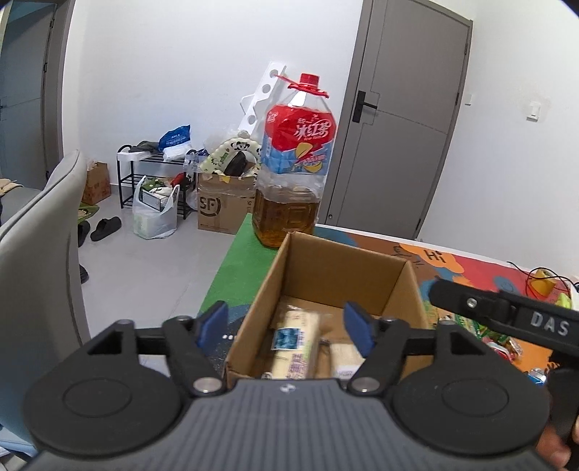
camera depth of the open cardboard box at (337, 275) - 336 mm
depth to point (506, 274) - 538 mm
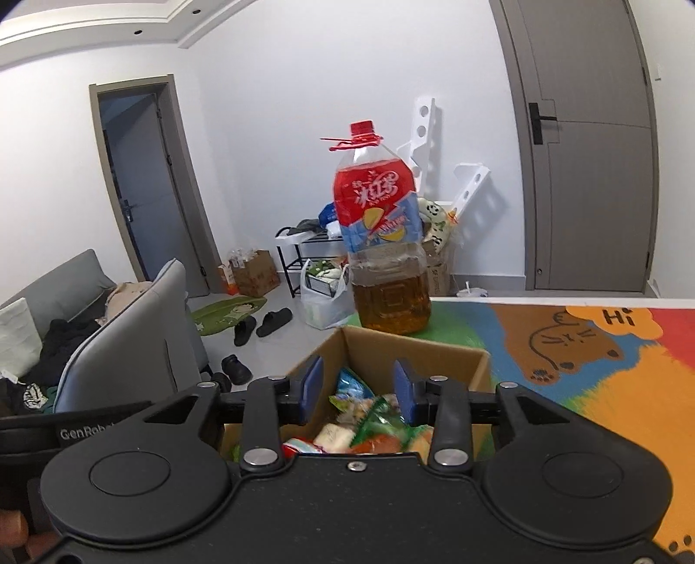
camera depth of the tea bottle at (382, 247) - 410 mm
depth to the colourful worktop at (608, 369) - 293 mm
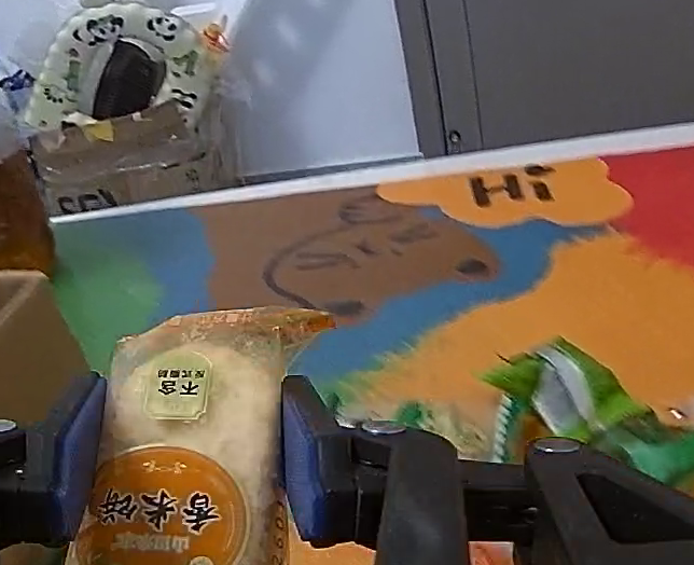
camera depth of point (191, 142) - 1721 mm
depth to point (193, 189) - 1778 mm
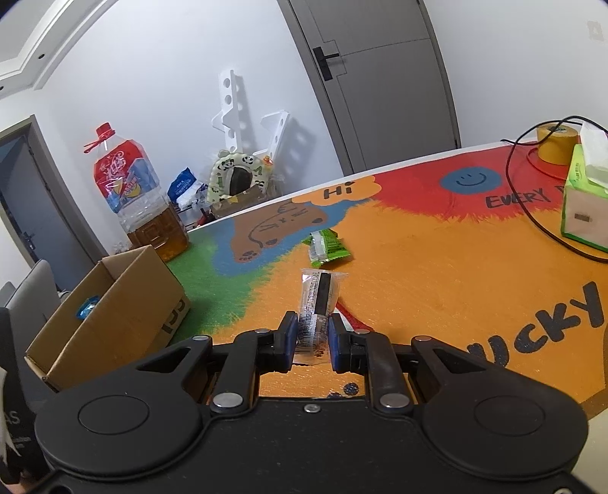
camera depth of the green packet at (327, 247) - 309 mm
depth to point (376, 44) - 1392 mm
